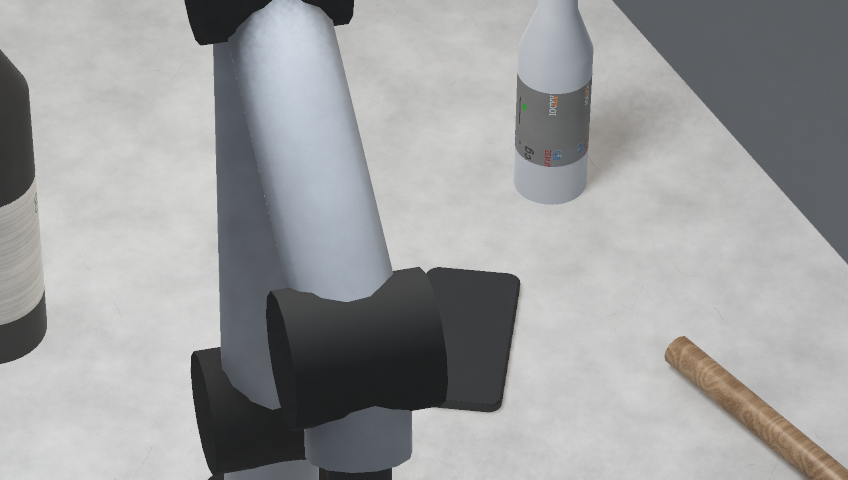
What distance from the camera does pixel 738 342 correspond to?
108.09 inches

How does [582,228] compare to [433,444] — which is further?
[582,228]

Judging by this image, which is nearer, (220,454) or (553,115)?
(220,454)

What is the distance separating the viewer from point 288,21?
7.158 ft

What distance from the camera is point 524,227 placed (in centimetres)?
284.7

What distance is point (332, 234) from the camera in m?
2.171

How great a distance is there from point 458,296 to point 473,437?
152 mm

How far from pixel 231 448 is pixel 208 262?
390 mm

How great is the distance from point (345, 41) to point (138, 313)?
0.386 meters

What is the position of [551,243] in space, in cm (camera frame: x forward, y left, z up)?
(283.3, -10.3, -0.3)

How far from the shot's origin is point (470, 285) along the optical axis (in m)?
2.780

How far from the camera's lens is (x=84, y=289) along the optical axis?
9.134 feet

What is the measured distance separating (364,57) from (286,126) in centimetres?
84.2

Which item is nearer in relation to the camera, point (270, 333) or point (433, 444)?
point (270, 333)

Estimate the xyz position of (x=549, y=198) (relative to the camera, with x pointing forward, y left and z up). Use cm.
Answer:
(286.5, -10.2, 3.4)

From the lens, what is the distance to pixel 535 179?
9.370 feet

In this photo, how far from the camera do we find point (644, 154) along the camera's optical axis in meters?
2.920

